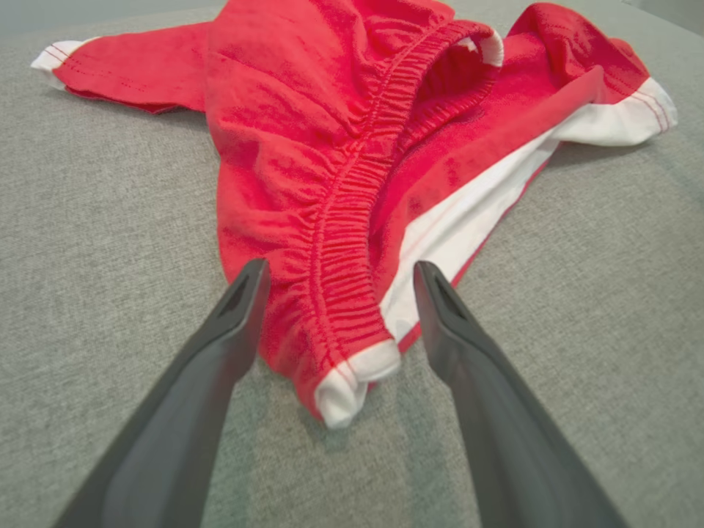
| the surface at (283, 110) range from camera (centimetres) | 14 |
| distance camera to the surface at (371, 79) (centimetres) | 15 |
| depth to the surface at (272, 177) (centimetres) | 13 |
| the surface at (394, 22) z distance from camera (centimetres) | 17 |
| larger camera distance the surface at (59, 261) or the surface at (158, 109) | surface at (158, 109) |
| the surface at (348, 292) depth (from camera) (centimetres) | 11 |
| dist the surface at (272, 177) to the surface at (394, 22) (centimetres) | 11 |
